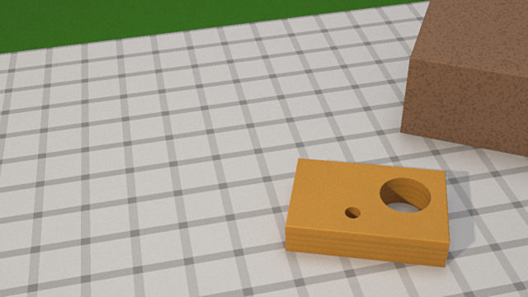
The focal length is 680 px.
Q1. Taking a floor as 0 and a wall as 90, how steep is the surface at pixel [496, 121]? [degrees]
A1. 90

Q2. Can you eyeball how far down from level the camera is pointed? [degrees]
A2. 40

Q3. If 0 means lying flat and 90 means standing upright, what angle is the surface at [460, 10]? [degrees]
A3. 0

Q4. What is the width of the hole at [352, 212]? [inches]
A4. 0.3

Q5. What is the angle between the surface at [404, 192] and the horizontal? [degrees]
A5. 90

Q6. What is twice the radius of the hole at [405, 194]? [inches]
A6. 0.9

